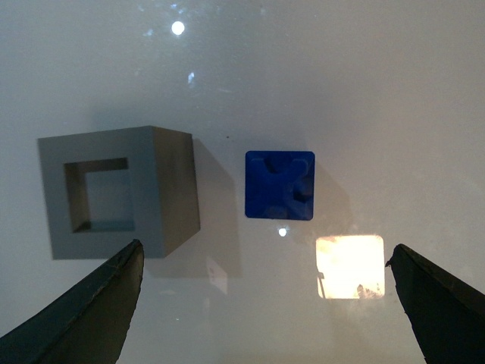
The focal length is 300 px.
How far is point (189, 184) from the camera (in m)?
0.26
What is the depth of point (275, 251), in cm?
27.1
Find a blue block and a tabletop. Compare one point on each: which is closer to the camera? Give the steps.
Blue block: pixel (280, 186), depth ~ 18.3 cm
Tabletop: pixel (364, 91), depth ~ 24.5 cm
Compare the depths: 18.3 < 24.5
Closer to the camera: blue block
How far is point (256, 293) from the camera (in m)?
0.28
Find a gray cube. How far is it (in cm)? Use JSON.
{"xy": [117, 193], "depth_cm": 22.0}
